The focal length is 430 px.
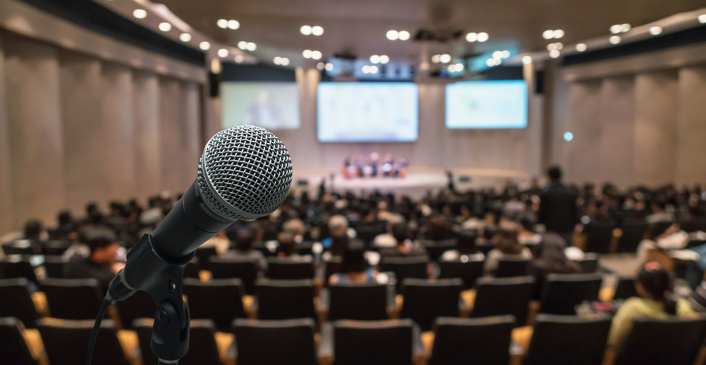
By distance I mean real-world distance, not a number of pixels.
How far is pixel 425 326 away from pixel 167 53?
13.8m

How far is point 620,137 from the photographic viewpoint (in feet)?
54.1

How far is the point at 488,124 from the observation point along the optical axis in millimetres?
20359

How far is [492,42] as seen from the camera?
1184 cm

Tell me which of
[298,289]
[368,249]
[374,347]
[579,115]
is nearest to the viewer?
[374,347]

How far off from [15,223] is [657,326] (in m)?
10.7

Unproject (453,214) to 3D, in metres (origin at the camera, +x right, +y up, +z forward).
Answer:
(2.49, -0.78, 10.73)

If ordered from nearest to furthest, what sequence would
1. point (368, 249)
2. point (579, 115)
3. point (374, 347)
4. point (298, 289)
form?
1. point (374, 347)
2. point (298, 289)
3. point (368, 249)
4. point (579, 115)

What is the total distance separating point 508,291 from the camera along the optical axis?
3598 millimetres

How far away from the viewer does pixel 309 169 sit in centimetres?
2105

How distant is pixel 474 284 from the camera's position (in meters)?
4.65

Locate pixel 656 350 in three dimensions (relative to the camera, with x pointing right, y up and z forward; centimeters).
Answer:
(193, -106, 274)

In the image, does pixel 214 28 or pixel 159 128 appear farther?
pixel 159 128

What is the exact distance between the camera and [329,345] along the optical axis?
3.01 m

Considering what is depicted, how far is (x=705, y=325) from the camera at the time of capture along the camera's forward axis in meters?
2.67

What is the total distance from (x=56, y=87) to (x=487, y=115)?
16.8 metres

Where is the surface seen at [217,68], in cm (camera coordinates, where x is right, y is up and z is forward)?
(-599, 502, 1917)

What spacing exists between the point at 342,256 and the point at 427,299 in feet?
3.96

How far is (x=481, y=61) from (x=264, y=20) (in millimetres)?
9480

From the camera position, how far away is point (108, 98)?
38.9 ft

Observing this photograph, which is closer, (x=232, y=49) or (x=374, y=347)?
(x=374, y=347)

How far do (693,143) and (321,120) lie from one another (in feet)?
46.6
